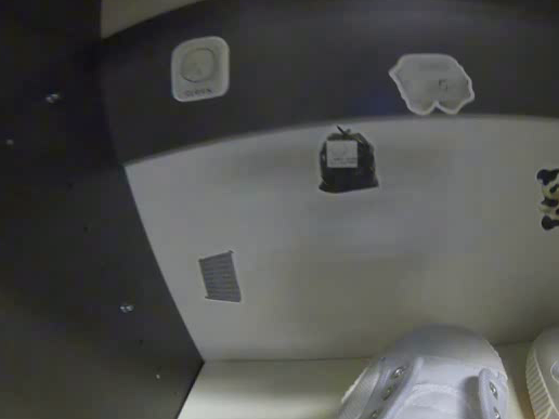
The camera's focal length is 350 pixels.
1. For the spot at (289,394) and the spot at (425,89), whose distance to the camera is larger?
spot at (289,394)
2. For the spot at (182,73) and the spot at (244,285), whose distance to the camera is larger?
spot at (244,285)
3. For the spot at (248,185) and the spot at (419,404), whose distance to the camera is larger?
spot at (248,185)
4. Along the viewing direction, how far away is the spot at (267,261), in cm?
23.5
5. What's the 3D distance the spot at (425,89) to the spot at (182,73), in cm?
14.5
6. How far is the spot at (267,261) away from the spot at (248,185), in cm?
6.1
